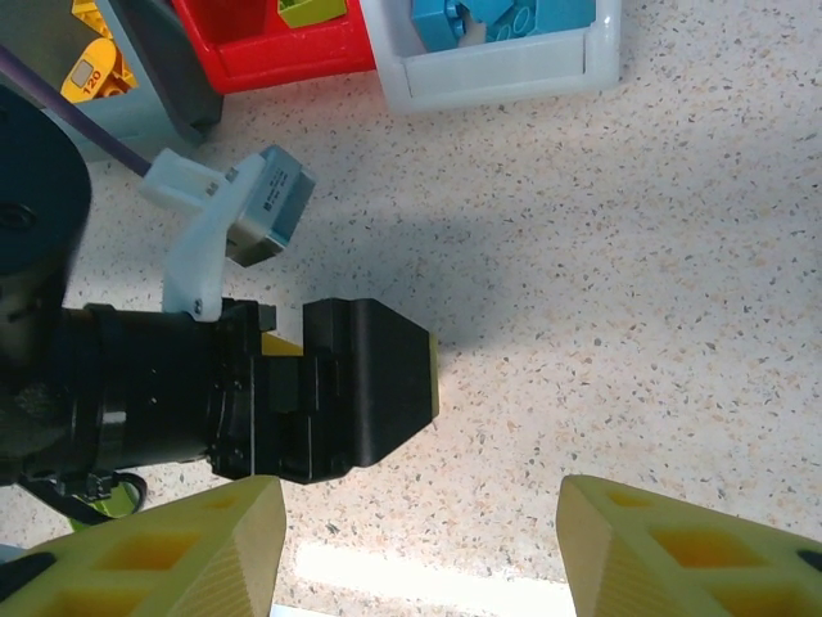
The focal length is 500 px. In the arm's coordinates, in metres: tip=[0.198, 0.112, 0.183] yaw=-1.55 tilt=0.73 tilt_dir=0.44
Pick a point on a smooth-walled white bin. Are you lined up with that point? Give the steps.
Smooth-walled white bin: at (574, 61)
Going straight down, the gripper lands at: (539, 446)
Gap right in the picture ≈ 0.033 m
Gap up in the picture ≈ 0.181 m
Picture right, in the arm's axes = (cos(yaw), sin(yaw)) = (cos(-1.55), sin(-1.55)) = (0.021, -1.000)
Picture up, in the arm's axes = (-sin(yaw), cos(yaw)) = (1.000, 0.021)
Move = gap right × picture right + gap up × picture up = 0.033 × (0.021, -1.000) + 0.181 × (1.000, 0.021) = (0.182, -0.029) m
New position = tip + move = (0.198, 0.112) + (0.182, -0.029) = (0.380, 0.083) m
Length of the move = √(0.182² + (-0.029)²) = 0.184 m
Lined up (within 0.02 m)? 0.184 ≥ 0.02, so no
